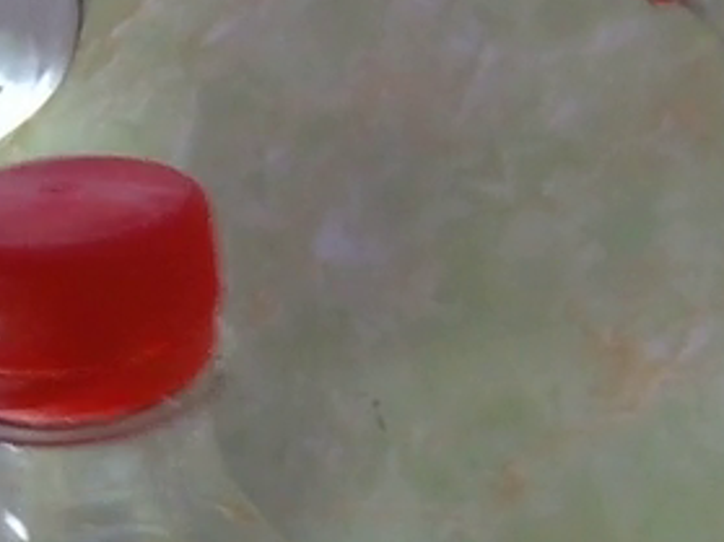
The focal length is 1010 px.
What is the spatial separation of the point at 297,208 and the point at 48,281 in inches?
11.45

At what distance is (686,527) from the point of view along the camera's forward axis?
0.272 meters

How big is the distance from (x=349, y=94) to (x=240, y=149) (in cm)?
5.7

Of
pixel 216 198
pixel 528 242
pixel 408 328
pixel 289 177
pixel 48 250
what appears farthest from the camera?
pixel 216 198

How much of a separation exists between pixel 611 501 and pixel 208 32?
25.2 cm

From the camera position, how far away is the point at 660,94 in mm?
292

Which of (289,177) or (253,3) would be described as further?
(253,3)

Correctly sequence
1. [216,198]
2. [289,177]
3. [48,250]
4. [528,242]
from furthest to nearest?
1. [216,198]
2. [289,177]
3. [528,242]
4. [48,250]

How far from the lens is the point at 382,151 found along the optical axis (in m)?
0.354

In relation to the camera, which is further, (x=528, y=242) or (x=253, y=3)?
(x=253, y=3)

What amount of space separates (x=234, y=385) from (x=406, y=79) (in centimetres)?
13.1

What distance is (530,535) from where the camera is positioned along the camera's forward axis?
0.299m

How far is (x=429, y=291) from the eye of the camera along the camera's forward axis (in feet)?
1.092

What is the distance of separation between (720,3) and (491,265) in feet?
0.336

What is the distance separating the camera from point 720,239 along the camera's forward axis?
27.6 centimetres

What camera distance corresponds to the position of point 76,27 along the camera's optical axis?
48.2 cm

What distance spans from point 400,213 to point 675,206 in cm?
9.5

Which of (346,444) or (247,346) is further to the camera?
(247,346)

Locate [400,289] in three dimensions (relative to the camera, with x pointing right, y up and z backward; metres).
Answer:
(0.012, -0.006, -0.341)

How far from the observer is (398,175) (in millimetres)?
348

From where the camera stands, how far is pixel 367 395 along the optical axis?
34.3cm

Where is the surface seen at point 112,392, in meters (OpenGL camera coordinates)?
(-0.022, -0.011, -0.090)

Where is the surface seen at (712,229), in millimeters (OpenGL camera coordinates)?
(93, 11, -278)
